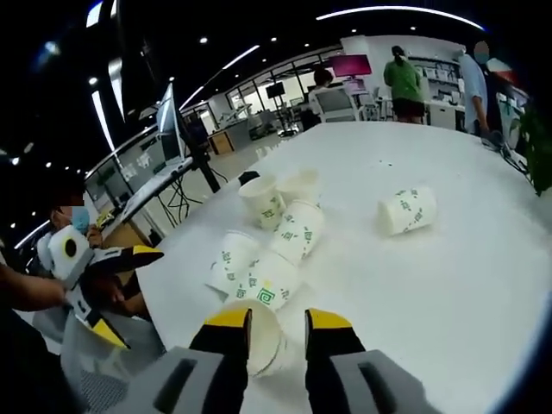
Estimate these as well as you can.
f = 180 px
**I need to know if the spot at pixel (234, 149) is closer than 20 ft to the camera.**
Yep.

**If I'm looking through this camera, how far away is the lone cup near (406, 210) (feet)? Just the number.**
0.7

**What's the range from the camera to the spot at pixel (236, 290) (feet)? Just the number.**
0.6

